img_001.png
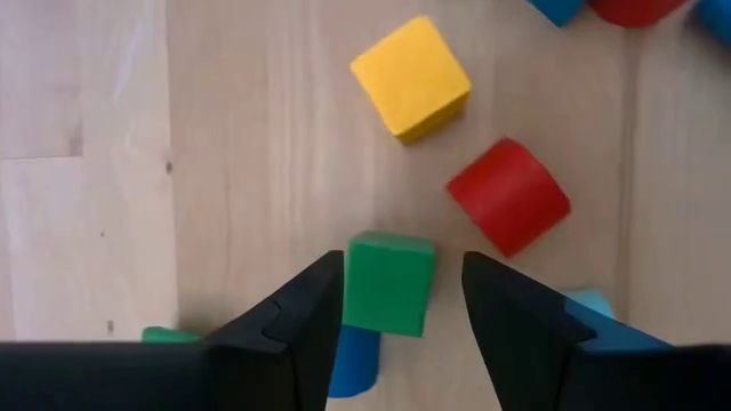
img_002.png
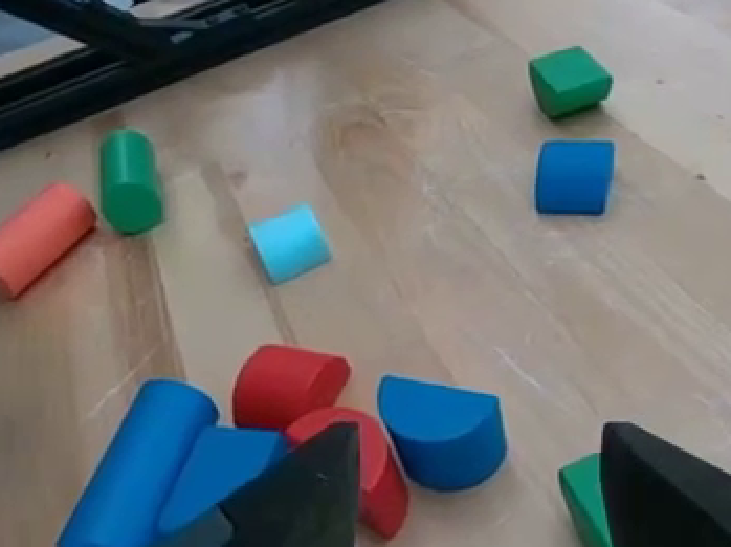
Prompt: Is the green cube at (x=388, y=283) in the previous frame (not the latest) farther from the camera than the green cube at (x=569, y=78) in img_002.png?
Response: No

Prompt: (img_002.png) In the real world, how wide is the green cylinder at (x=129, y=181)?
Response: 3.0cm

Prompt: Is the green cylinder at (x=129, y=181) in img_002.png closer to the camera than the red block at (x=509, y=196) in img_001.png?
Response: No

